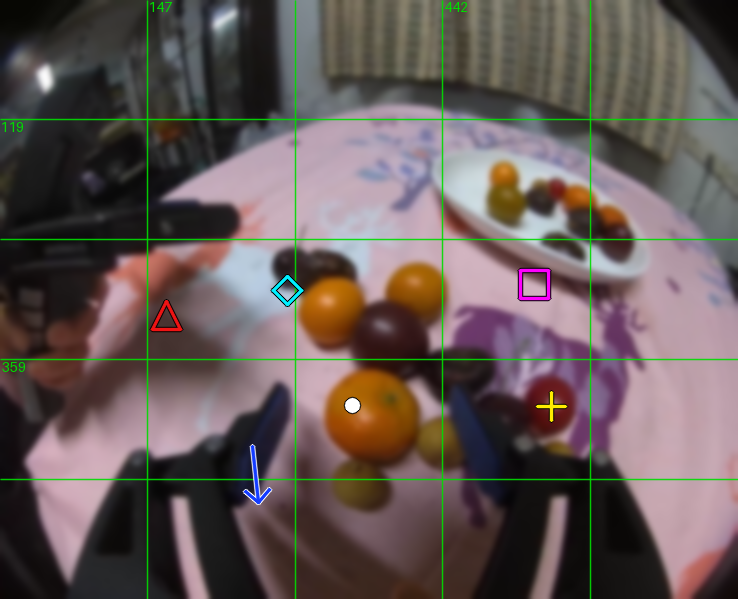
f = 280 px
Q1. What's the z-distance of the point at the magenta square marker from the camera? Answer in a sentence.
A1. The point at the magenta square marker lies at roughly 7.5 inches from the camera.

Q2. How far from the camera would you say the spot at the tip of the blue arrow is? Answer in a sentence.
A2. The depth of the spot at the tip of the blue arrow is 4.2 inches.

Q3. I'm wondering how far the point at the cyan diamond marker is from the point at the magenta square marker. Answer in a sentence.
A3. The actual distance between the point at the magenta square marker and the point at the cyan diamond marker is close to 7.3 inches.

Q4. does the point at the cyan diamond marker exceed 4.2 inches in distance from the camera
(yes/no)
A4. yes

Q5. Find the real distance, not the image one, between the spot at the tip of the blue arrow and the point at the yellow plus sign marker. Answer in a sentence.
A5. The segment joining the spot at the tip of the blue arrow and the point at the yellow plus sign marker has a length of 5.9 inches.

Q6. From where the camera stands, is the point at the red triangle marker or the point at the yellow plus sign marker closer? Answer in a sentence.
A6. Measured from the camera, the closer of the point at the red triangle marker and the point at the yellow plus sign marker is the point at the yellow plus sign marker.

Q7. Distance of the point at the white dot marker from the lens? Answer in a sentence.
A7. Looking through the camera, the point at the white dot marker is about 4.4 inches away.

